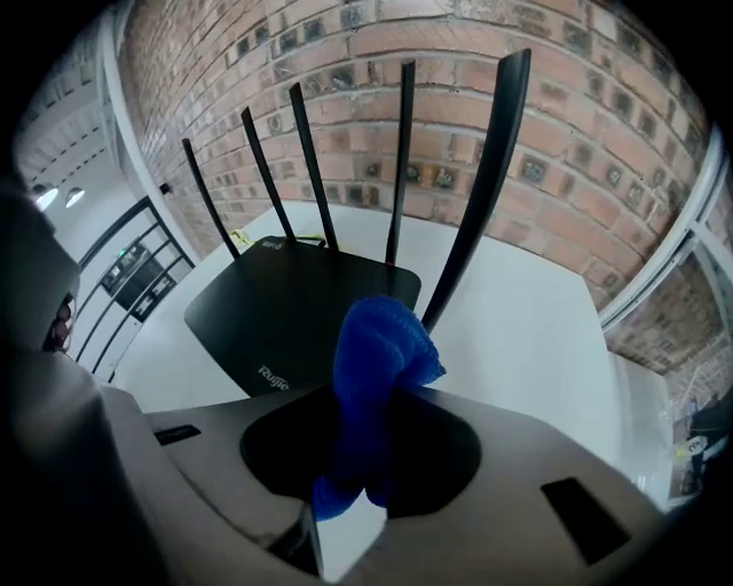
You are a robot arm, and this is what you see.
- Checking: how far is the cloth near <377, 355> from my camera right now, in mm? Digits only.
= 90
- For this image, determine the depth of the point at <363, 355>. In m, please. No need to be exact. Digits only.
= 0.09
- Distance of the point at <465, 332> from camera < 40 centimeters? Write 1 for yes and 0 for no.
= 1
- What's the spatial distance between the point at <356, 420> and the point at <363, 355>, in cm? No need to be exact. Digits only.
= 4
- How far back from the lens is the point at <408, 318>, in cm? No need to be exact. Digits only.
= 10
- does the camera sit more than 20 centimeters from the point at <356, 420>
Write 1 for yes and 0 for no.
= 0
